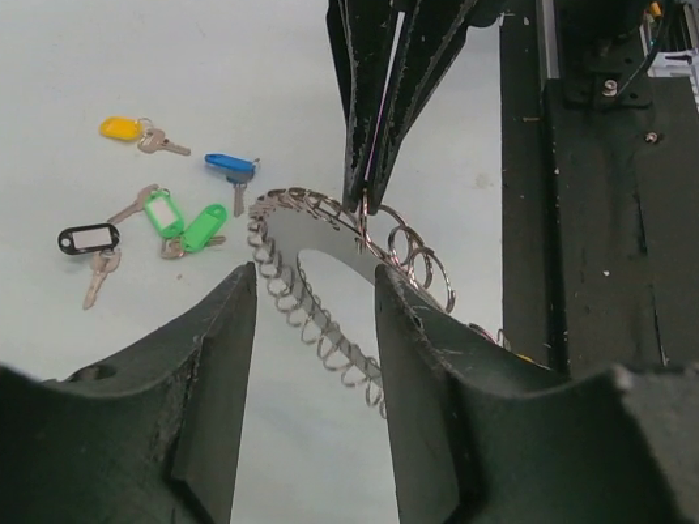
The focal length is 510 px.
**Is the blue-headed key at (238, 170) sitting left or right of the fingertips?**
Left

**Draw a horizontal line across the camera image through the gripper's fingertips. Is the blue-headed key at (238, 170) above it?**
Yes

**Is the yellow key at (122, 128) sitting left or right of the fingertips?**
Left

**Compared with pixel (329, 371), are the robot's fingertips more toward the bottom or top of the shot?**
Top

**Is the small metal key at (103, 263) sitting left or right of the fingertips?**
Left

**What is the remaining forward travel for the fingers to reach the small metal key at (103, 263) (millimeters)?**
About 154 millimeters

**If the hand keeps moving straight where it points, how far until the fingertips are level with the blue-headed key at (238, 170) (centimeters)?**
About 22.5 centimeters

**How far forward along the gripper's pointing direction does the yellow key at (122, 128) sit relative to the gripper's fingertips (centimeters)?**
About 28.6 centimeters

